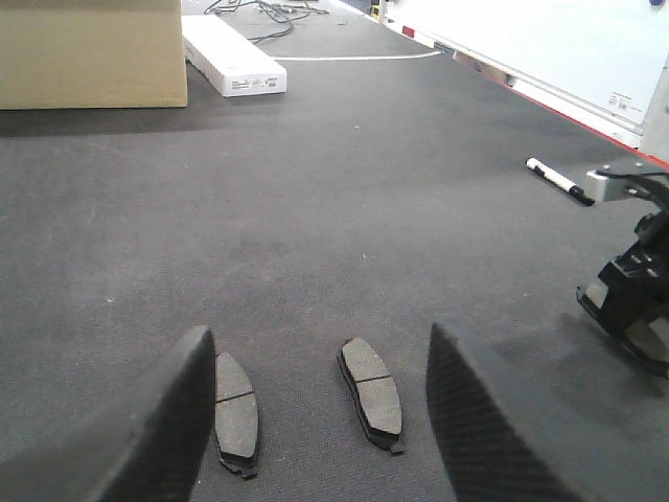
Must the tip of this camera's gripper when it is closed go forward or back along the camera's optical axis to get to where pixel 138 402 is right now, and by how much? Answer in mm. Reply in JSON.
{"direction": "back", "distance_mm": 37}

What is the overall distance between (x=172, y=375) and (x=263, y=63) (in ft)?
3.55

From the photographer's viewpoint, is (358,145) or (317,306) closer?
(317,306)

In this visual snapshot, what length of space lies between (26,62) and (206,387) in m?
0.93

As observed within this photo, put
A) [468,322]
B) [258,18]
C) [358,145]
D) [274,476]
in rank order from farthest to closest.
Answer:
[258,18], [358,145], [468,322], [274,476]

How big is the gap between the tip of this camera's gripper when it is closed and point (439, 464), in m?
0.31

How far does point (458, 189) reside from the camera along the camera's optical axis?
30.21 inches

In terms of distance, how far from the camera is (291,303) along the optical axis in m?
0.52

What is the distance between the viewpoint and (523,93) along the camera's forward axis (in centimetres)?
120.5

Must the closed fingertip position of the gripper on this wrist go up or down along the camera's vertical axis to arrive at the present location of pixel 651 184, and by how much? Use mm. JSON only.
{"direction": "up", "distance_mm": 68}

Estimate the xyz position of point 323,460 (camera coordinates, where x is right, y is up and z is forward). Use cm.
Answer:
(0.1, -16.9, 37.9)

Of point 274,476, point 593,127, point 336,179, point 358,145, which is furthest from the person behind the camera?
point 593,127

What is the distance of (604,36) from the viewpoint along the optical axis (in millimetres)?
1014

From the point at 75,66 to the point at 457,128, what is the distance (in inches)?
27.13

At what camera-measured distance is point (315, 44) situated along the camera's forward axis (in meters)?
1.50

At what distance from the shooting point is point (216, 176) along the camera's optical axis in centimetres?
75.0

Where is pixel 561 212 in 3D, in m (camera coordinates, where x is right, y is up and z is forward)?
(0.335, 0.023, 0.726)

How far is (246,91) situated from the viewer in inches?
41.37

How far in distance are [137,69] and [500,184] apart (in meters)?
0.64

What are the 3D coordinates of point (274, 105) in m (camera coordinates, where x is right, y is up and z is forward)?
(-0.093, 0.245, 1.022)

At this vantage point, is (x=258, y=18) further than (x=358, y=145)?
Yes

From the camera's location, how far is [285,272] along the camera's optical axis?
0.56m

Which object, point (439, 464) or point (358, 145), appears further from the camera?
point (358, 145)

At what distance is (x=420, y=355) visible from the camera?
1.556 ft

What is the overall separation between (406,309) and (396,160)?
0.37 m

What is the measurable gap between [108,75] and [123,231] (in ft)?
1.38

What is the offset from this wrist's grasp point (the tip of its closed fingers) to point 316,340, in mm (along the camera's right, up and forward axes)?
(-5, -73, 360)
